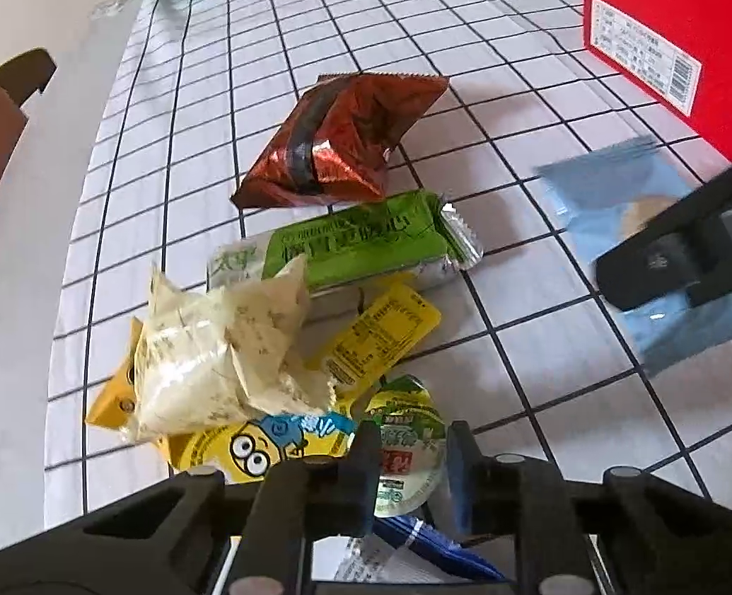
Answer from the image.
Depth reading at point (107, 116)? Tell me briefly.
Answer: The camera sees point (107, 116) at a depth of 15.8 in.
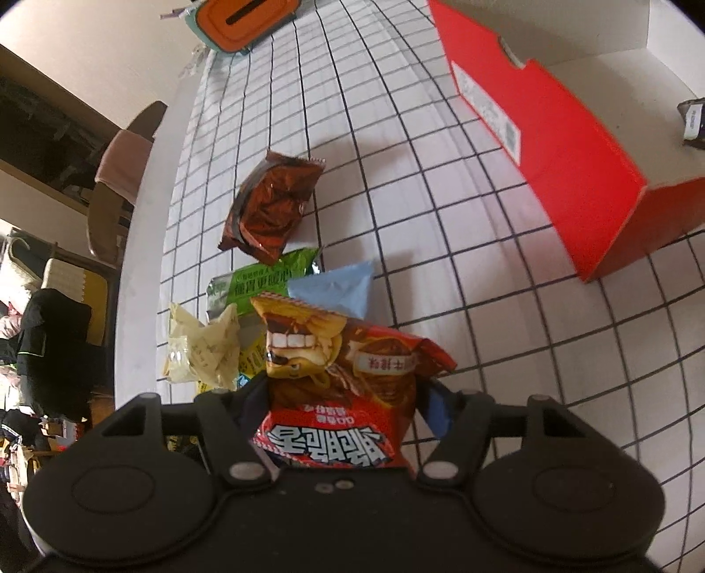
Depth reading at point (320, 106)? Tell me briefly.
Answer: The camera sees point (320, 106) at a depth of 12.5 in.
